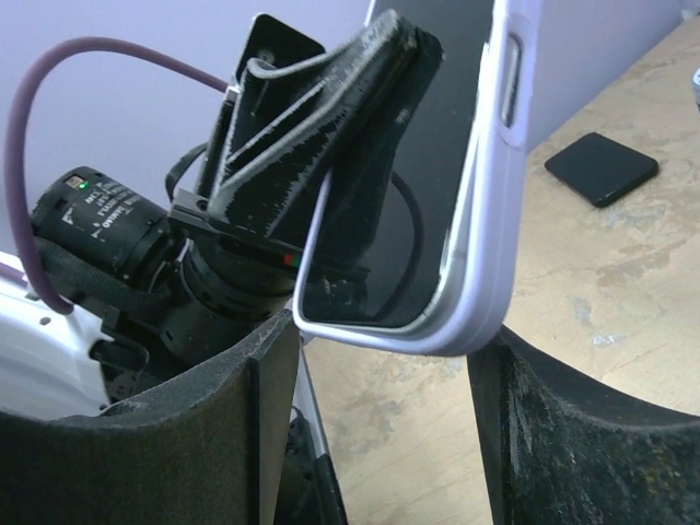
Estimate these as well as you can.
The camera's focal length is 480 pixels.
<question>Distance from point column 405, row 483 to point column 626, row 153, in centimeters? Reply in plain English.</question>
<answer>The vector from point column 626, row 153 to point column 405, row 483 has a length of 39.5 cm.</answer>
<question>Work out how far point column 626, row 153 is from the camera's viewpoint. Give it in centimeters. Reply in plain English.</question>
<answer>In this image, the depth of point column 626, row 153 is roughly 47.7 cm.</answer>
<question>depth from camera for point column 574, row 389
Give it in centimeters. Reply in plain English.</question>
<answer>The depth of point column 574, row 389 is 8.0 cm.</answer>
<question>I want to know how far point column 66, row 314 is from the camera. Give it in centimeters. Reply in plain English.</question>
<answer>The camera depth at point column 66, row 314 is 27.4 cm.</answer>
